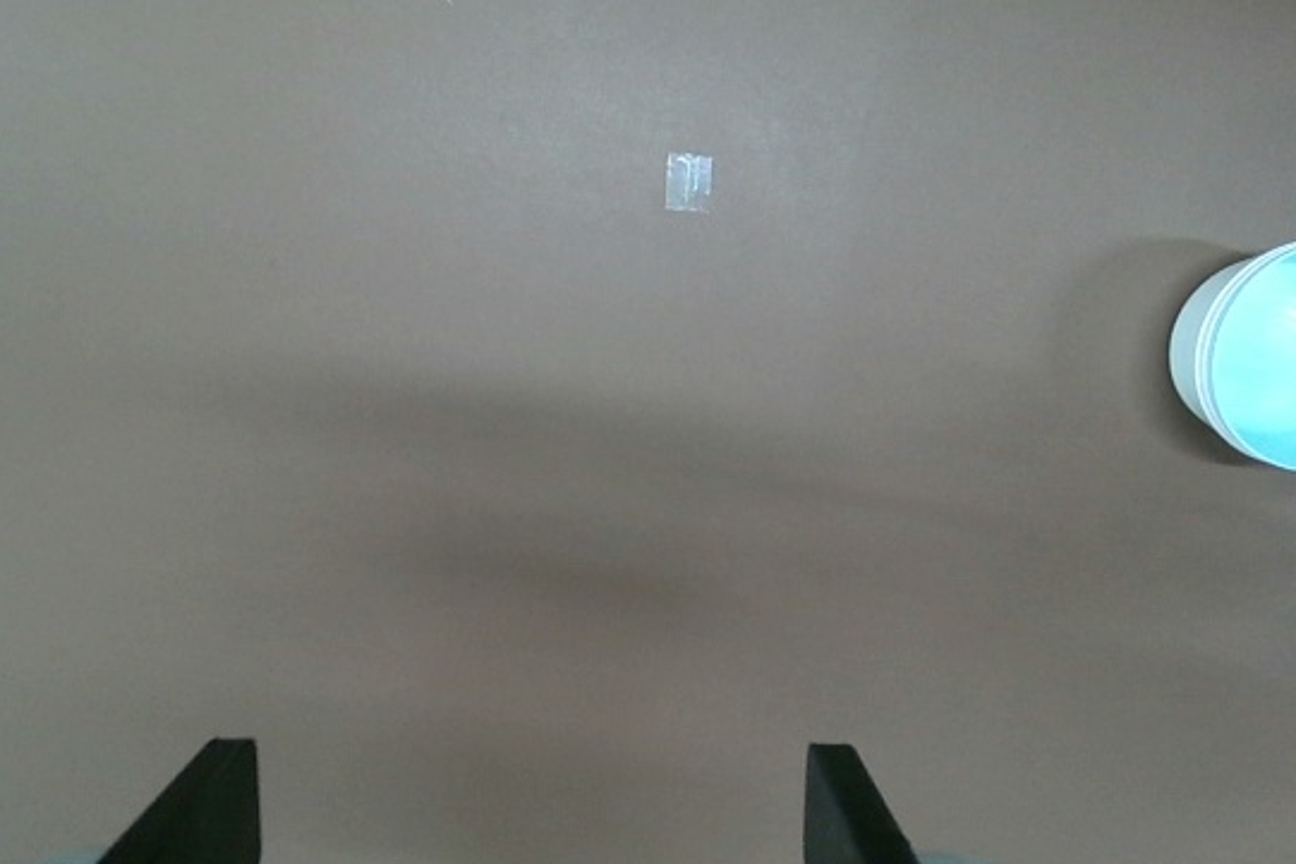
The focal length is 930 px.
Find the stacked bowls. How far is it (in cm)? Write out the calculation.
Pixel: (1280, 360)
Opposite edges: (1260, 254), (1260, 460)
Size in pixels = 460 − 254 = 206 px
Real size ≈ 10.9 cm
Depth = focal length × real size / size in pixels = 930 × 10.9 / 206 = 49.2 cm
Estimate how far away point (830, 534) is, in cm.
54.1
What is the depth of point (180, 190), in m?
0.515
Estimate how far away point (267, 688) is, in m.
0.564
